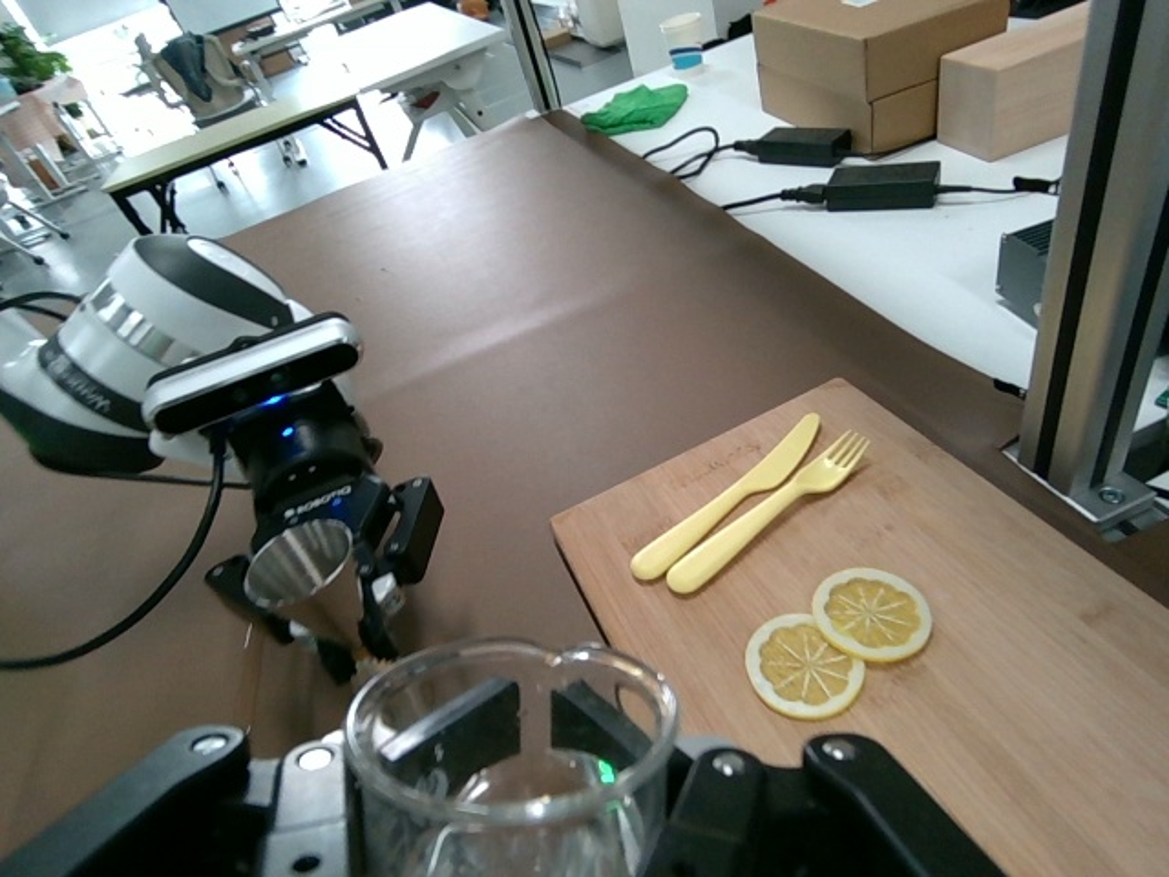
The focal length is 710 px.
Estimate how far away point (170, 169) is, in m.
2.07
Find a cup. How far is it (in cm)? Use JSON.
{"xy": [505, 757], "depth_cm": 13.8}
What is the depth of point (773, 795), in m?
0.10
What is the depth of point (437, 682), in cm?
13.9
